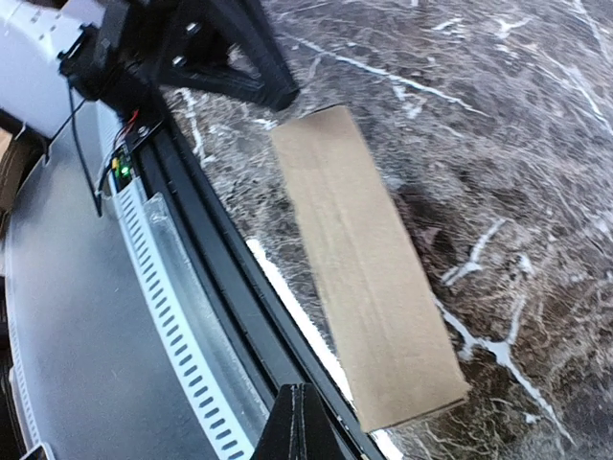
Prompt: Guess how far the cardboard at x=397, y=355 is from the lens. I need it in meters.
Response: Around 0.135 meters

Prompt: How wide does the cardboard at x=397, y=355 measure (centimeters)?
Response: Around 5.0 centimeters

